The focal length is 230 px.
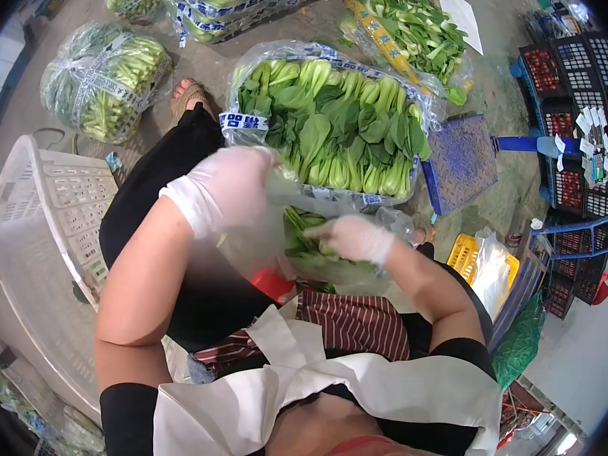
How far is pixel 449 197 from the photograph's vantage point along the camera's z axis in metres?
0.70

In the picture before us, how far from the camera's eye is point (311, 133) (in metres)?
0.50

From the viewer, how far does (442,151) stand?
65.1cm

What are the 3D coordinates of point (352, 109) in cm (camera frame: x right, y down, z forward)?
(11.3, -27.3, 48.4)

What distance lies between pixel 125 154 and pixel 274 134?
48.4 centimetres

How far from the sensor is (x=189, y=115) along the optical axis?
0.45m

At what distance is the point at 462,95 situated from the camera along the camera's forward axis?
532 millimetres

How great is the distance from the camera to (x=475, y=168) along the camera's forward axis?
2.279 ft

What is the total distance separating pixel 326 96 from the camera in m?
0.48

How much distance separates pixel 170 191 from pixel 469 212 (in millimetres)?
1064

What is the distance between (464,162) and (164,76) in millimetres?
1031

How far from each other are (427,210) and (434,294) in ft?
1.78

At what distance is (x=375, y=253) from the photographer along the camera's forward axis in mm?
362

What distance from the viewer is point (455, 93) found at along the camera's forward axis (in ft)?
1.78

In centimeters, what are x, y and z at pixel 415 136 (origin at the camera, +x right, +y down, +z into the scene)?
(29.1, -23.5, 52.4)

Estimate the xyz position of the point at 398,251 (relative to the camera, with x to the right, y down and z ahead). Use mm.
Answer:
(153, 38, 356)

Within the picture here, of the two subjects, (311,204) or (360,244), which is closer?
(360,244)

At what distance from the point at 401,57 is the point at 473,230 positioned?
2.651ft

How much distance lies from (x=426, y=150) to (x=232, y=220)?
0.55 metres
